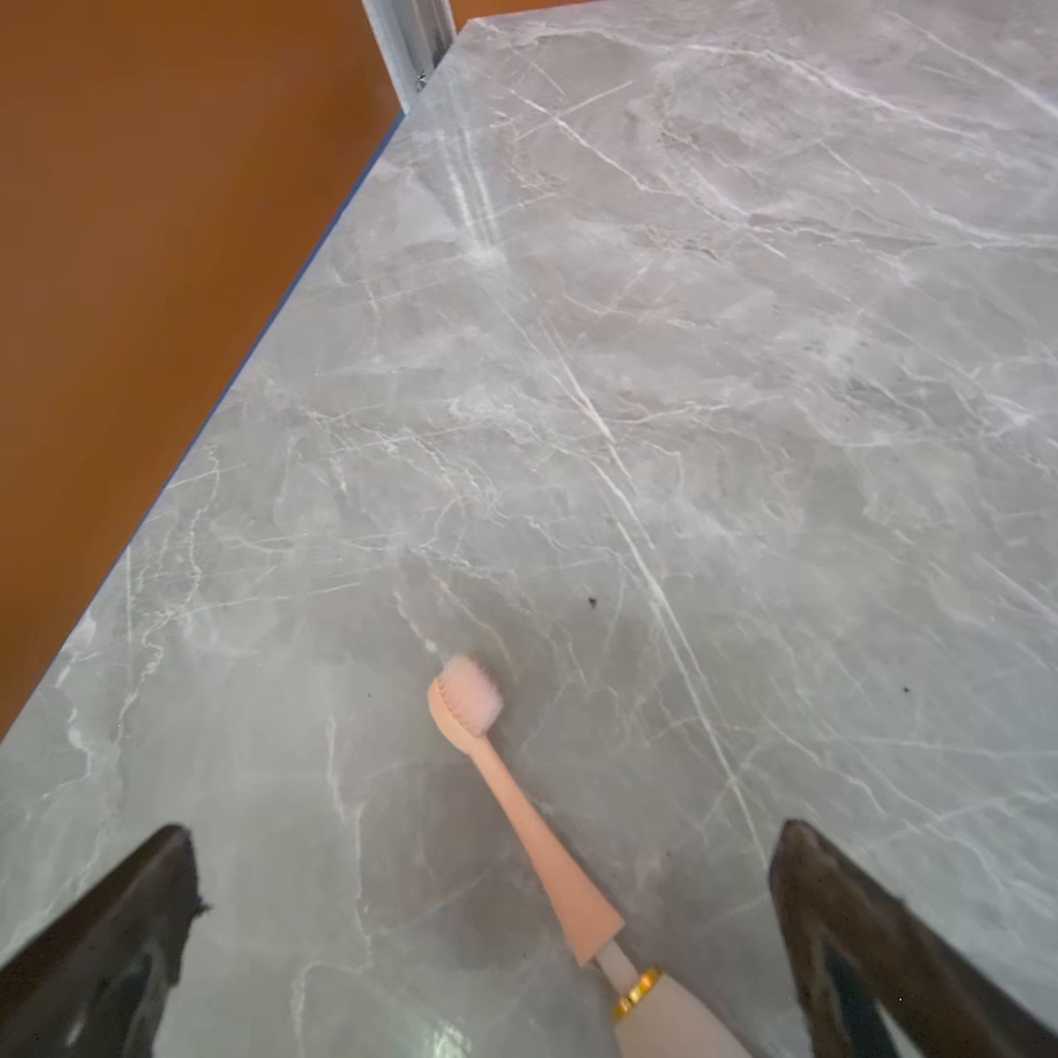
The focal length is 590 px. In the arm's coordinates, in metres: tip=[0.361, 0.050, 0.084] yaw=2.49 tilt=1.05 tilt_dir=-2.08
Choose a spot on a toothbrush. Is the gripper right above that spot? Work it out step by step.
Toothbrush: at (666, 1026)
Spot straight below the gripper: (552, 875)
Gap right in the image ≈ 0.023 m
Gap up in the image ≈ -0.027 m
Image right, in the arm's axes = (cos(yaw), sin(yaw)) = (cos(2.49), sin(2.49)) = (-0.795, 0.606)
Image up, in the arm's axes = (-sin(yaw), cos(yaw)) = (-0.606, -0.795)
Move = gap right · image right + gap up · image up = 0.023 · (-0.795, 0.606) + (-0.027) · (-0.606, -0.795) = (-0.002, 0.035) m
Target = tip + move = (0.361, 0.050) + (-0.002, 0.035) = (0.359, 0.085) m
Distance to move = √((-0.002)² + 0.035²) = 0.035 m
Lined up (within 0.02 m)? 0.035 ≥ 0.02, so no
